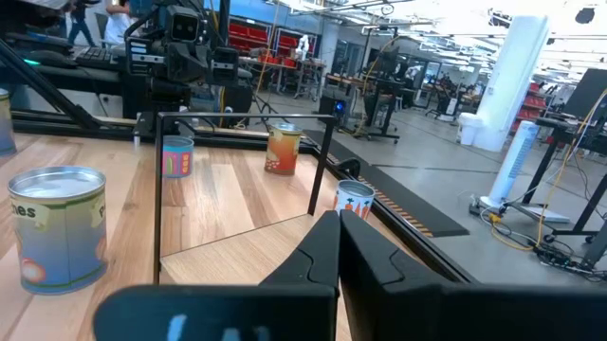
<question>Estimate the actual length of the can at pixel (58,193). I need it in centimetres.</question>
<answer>11.7 centimetres</answer>
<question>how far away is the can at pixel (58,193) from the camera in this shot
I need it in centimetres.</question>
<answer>25.8 centimetres</answer>
